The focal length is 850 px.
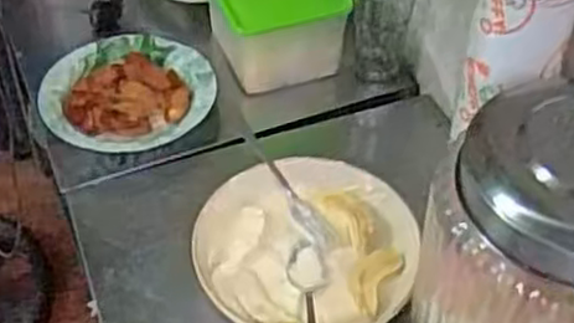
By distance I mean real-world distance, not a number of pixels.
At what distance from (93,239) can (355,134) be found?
14.38 inches

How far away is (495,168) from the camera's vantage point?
2.038 feet

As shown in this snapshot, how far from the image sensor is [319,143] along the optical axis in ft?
3.641

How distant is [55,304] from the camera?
167.0 centimetres

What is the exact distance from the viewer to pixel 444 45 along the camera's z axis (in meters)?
1.016

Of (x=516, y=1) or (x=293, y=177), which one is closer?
(x=516, y=1)

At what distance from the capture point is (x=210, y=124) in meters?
1.011

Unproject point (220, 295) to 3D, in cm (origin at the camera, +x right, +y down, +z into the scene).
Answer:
(-6.5, 12.9, 83.2)

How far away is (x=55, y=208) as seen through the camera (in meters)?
1.862

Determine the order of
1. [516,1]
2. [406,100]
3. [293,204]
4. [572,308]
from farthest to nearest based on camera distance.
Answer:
[406,100], [293,204], [516,1], [572,308]

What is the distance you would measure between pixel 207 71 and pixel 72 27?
1.524ft

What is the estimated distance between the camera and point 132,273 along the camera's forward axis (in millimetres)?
887

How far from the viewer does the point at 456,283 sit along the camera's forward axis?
675 millimetres

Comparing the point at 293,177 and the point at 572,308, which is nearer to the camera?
the point at 572,308

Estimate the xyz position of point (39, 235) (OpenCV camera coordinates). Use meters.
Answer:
(-0.537, 0.159, 1.844)

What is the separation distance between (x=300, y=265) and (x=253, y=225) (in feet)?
0.216

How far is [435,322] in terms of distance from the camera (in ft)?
2.361

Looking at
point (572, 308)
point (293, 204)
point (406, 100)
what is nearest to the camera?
point (572, 308)

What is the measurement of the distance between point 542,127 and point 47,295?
1.316m

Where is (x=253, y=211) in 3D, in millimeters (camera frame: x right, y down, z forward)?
(-35, 53, 901)

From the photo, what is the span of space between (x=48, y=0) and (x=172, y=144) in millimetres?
518

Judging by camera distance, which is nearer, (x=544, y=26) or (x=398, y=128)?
(x=544, y=26)

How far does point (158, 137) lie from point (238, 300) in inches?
9.72
